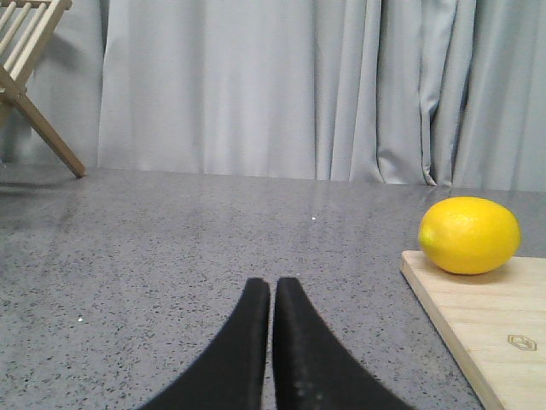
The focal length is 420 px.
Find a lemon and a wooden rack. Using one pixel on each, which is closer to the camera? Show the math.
Lemon: pixel (468, 235), depth ≈ 33.3 cm
Wooden rack: pixel (39, 121), depth ≈ 54.9 cm
Compare the depths: 33.3 < 54.9
Closer to the camera: lemon
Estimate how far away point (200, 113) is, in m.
0.722
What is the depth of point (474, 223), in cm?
33.6
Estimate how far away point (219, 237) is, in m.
0.465
